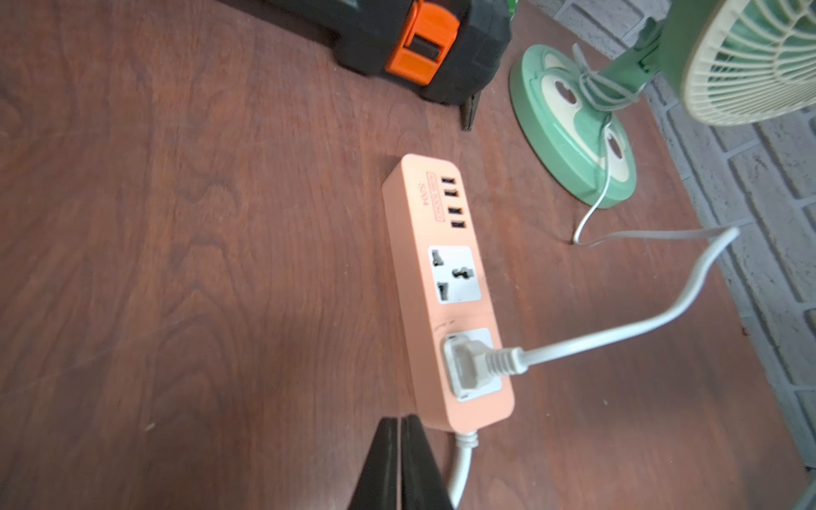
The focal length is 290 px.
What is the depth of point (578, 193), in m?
0.310
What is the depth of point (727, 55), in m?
0.212
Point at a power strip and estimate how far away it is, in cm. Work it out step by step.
Pixel: (446, 305)
Opposite edges: (424, 157), (470, 431)
Apparent size = √((470 - 424)² + (431 - 157)²) = 278 px
True size ≈ 15.2 cm
Depth = focal length × true size / apparent size = 290 × 15.2 / 278 = 15.9 cm
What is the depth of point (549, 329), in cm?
23.4
